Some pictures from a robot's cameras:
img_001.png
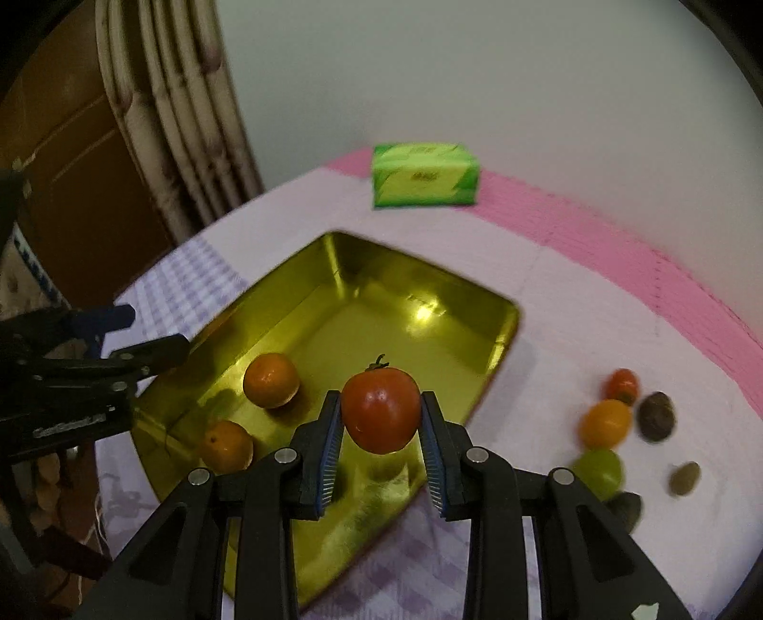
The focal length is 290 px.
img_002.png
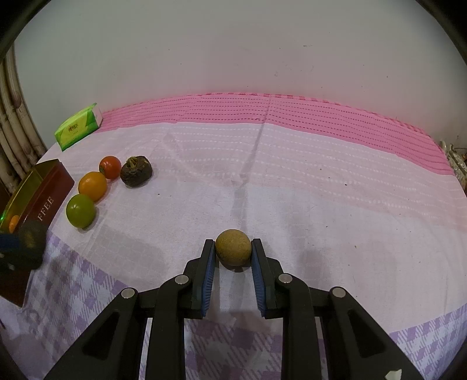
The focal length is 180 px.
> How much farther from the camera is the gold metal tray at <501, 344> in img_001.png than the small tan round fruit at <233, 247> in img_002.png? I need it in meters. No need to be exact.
0.09
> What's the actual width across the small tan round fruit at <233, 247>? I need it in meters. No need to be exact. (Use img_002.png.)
0.02
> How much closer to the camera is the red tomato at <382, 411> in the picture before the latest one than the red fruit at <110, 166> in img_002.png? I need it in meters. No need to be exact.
0.08
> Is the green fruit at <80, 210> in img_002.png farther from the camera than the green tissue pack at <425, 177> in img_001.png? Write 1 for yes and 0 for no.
0
